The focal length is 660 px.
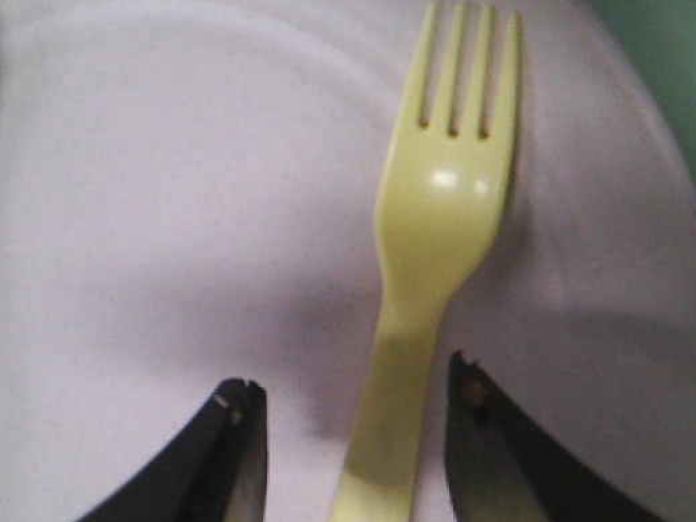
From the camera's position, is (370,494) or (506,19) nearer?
(506,19)

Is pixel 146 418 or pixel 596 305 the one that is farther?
pixel 146 418

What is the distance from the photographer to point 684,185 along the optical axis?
0.128 m

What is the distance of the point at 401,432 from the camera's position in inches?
5.55

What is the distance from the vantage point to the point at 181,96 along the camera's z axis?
0.144 m

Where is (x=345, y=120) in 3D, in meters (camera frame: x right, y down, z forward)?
(0.000, -0.030, 0.141)

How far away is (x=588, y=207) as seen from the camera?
0.127 meters

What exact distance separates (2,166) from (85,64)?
0.101ft

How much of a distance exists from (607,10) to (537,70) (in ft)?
0.078

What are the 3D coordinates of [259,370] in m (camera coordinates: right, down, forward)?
(-0.020, 0.025, 0.153)

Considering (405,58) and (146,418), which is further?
(146,418)

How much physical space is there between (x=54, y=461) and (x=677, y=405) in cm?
13.8

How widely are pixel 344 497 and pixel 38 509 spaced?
0.077 metres

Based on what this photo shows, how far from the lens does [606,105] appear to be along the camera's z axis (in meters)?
0.121

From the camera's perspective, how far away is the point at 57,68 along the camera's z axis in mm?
145

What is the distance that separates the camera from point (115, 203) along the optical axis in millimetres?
150

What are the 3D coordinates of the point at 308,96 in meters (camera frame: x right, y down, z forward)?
(-0.008, -0.035, 0.141)

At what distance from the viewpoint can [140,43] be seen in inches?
5.62

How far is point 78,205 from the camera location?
150 millimetres

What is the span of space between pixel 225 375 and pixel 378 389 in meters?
0.037

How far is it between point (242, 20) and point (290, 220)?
0.043m
